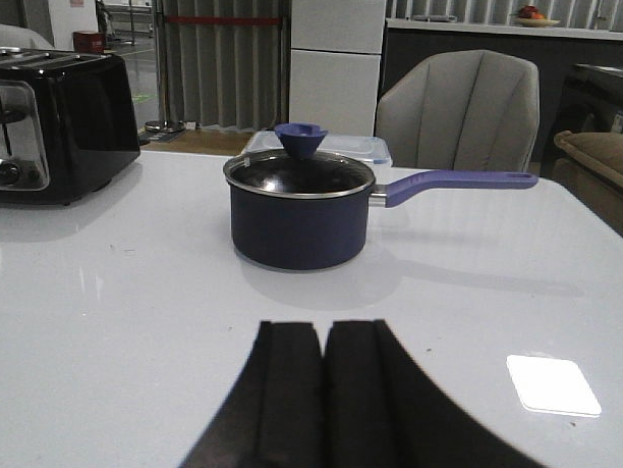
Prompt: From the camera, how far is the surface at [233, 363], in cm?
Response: 40.5

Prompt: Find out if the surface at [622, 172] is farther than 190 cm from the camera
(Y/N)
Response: N.

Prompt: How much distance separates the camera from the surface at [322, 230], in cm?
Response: 52.8

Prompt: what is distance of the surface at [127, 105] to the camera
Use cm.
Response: 79.8

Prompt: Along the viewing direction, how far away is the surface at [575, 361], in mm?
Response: 432

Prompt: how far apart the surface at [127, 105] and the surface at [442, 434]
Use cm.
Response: 81.8

